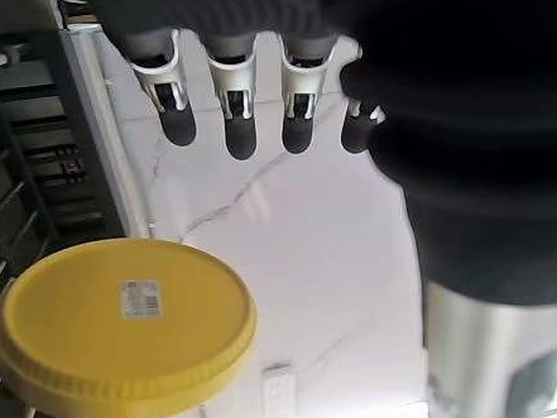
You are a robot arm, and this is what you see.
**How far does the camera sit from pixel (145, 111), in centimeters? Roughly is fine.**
Its depth is about 53 cm.

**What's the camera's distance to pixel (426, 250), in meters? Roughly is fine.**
About 0.07 m from the camera.

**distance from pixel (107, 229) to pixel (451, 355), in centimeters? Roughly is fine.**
roughly 40 cm

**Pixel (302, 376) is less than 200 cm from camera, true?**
yes

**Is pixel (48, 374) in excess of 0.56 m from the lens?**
no

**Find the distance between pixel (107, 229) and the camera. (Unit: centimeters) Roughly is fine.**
Maybe 41 cm.

